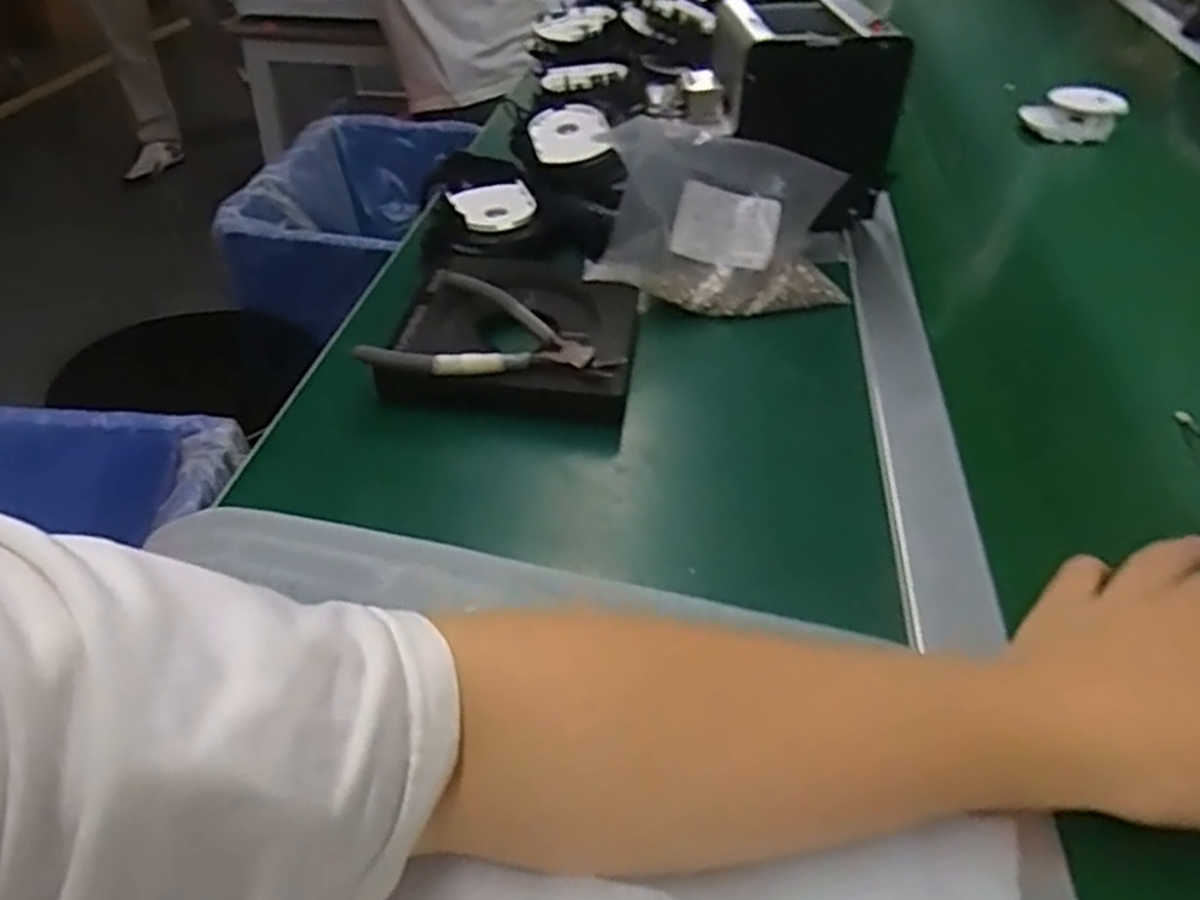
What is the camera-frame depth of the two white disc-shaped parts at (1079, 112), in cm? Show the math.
Opposite edges: (1017, 112), (1128, 112)
Real size parallel to the image plane ~ 11.1 cm
Apparent size = 1128 - 1017 = 111 px
Focal length ~ 840 px
Depth = focal length * real size / apparent size = 840 * 11.1 / 111 = 84.0 cm
